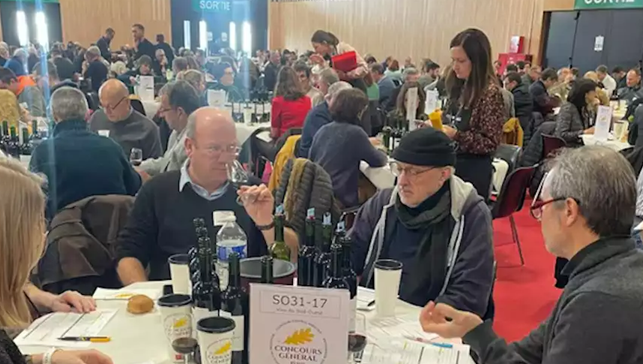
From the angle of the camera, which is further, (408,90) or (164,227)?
(408,90)

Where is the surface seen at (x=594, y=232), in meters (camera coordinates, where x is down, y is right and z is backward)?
(0.13, 0.68, -1.62)

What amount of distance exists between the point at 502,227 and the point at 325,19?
13535mm

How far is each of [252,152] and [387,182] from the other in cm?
177

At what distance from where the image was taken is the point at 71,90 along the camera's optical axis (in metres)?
3.82

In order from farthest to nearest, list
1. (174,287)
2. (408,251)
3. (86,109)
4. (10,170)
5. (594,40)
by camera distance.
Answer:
(594,40)
(86,109)
(408,251)
(174,287)
(10,170)

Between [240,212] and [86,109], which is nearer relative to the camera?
[240,212]

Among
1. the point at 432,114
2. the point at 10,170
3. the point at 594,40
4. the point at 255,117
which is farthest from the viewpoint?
the point at 594,40

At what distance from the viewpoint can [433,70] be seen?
34.9 ft

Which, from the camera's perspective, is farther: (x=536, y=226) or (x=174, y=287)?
(x=536, y=226)

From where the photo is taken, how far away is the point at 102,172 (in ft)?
11.8

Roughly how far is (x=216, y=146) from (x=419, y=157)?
880mm

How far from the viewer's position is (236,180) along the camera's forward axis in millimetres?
3070

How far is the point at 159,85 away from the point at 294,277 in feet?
29.3

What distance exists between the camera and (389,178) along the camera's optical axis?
194 inches

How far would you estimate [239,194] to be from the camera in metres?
2.51

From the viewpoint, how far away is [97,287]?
9.55 ft

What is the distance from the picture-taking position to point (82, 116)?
12.3 feet

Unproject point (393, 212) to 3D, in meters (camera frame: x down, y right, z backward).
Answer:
(0.13, 0.29, -2.62)

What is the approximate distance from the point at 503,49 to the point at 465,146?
1004 cm

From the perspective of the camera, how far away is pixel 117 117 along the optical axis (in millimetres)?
5239

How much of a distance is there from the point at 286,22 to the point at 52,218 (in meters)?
18.2

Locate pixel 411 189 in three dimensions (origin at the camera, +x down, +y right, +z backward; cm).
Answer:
(3, 35, -253)
